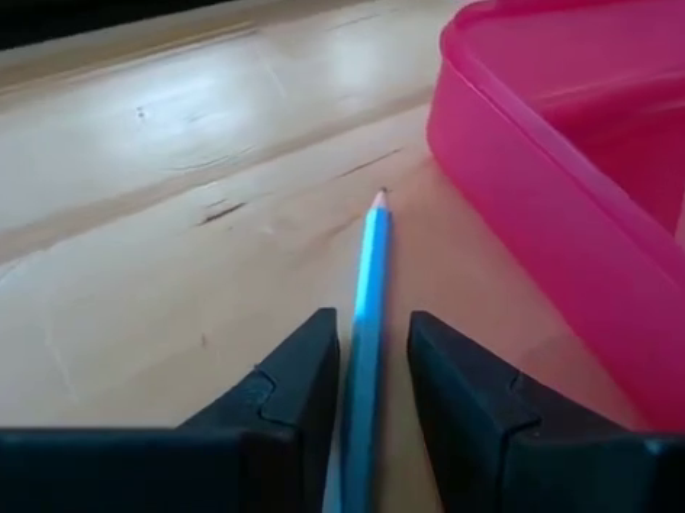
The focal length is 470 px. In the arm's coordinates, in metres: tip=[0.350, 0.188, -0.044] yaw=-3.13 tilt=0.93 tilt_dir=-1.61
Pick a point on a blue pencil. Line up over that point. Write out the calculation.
Blue pencil: pixel (369, 281)
Where the gripper would land: (377, 338)
Error right in the picture ≈ -0.002 m
Error up in the picture ≈ 0.014 m
Picture right, in the arm's axes = (cos(yaw), sin(yaw)) = (cos(-3.13), sin(-3.13)) = (-1.000, -0.012)
Picture up, in the arm's axes = (-sin(yaw), cos(yaw)) = (0.012, -1.000)
Move = error right * picture right + error up * picture up = -0.002 * (-1.000, -0.012) + 0.014 * (0.012, -1.000) = (0.002, -0.014) m
New position = tip + move = (0.350, 0.188) + (0.002, -0.014) = (0.352, 0.174) m
Distance to move = sqrt(0.002^2 + (-0.014)^2) = 0.014 m
Lined up before the move (within 0.02 m)? 0.014 < 0.02, so yes
